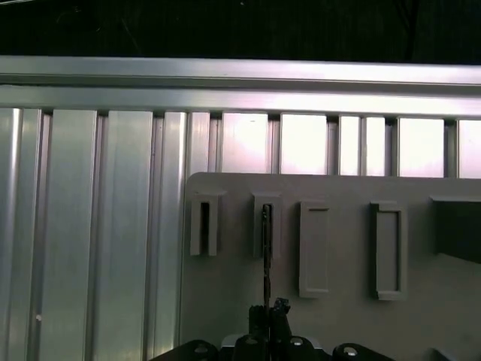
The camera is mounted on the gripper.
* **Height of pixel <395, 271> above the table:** 0.6 inches
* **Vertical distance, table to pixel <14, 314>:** 0.0 inches
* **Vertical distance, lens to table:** 7.8 inches
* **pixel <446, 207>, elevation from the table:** 0.7 inches
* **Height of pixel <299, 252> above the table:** 0.6 inches
